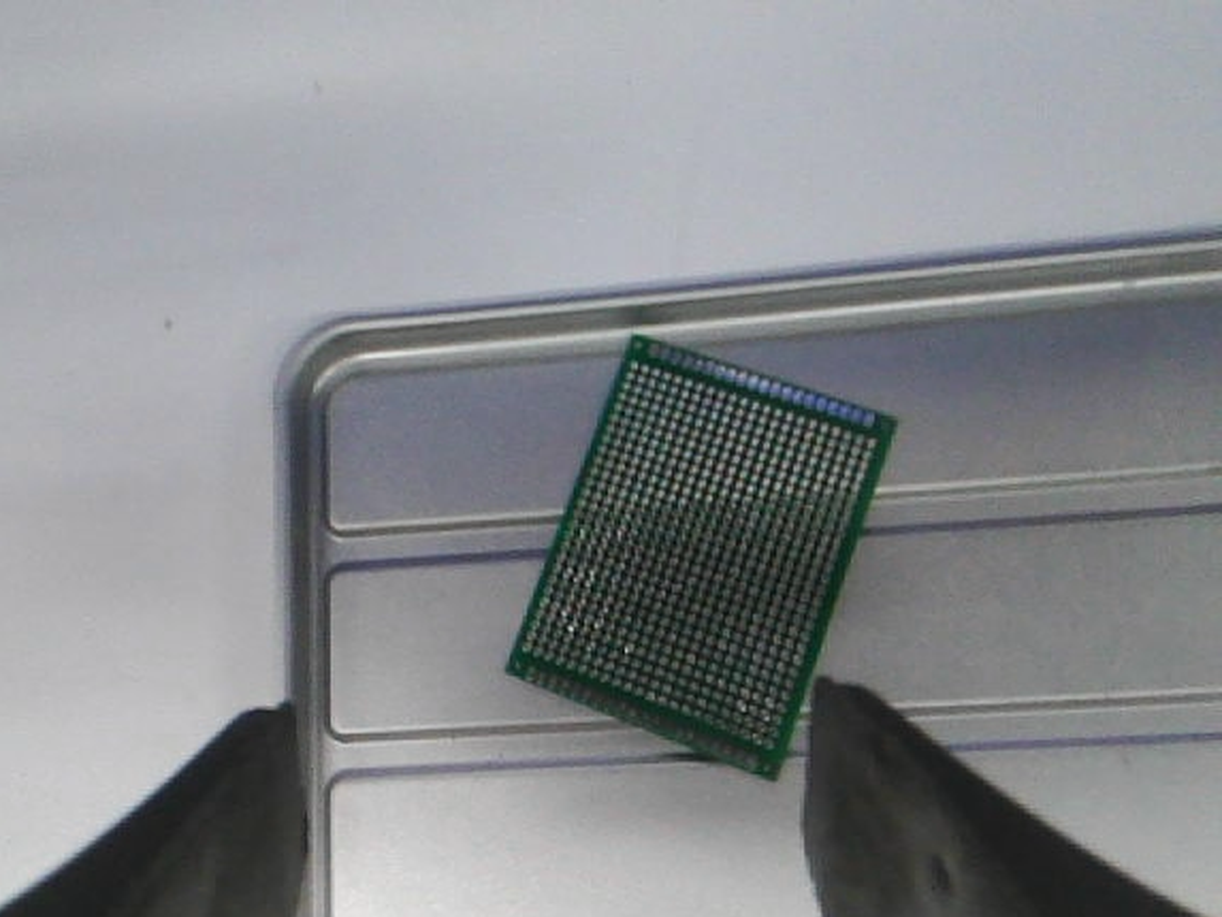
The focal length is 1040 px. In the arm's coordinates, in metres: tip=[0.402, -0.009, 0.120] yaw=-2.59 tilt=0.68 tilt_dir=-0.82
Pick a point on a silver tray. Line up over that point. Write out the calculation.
Silver tray: at (527, 858)
Where the gripper would land: (630, 789)
Error right in the image ≈ -0.022 m
Error up in the image ≈ -0.012 m
Image right, in the arm's axes = (cos(yaw), sin(yaw)) = (cos(-2.59), sin(-2.59)) = (-0.852, -0.524)
Image up, in the arm's axes = (-sin(yaw), cos(yaw)) = (0.524, -0.852)
Move = error right × image right + error up × image up = -0.022 × (-0.852, -0.524) + (-0.012) × (0.524, -0.852) = (0.012, 0.022) m
Goal = tip + move = (0.402, -0.009) + (0.012, 0.022) = (0.414, 0.013) m
Distance to move = √(0.012² + 0.022²) = 0.025 m
Already lined up (within 0.02 m)? 0.025 ≥ 0.02, so no
